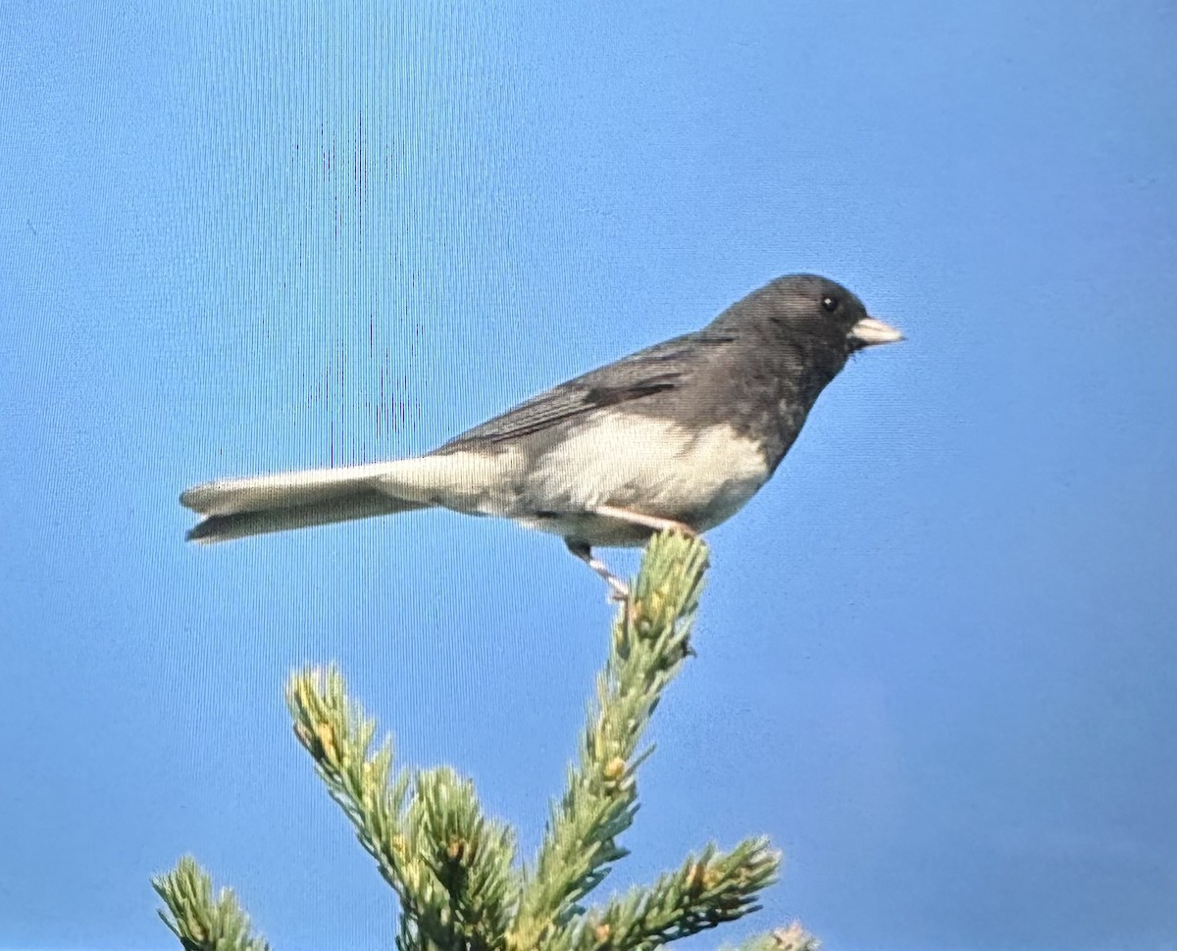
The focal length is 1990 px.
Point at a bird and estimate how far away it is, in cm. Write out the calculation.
Position in the image: (604, 439)
Endpoints: (192, 539), (898, 339)
Apparent size = sqrt((898 - 192)^2 + (539 - 339)^2) = 734 px
True size ≈ 14.8 cm
Depth = focal length * true size / apparent size = 1990 * 14.8 / 734 = 40.1 cm
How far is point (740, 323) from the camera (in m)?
0.426
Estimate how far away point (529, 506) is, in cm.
39.8
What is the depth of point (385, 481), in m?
0.380
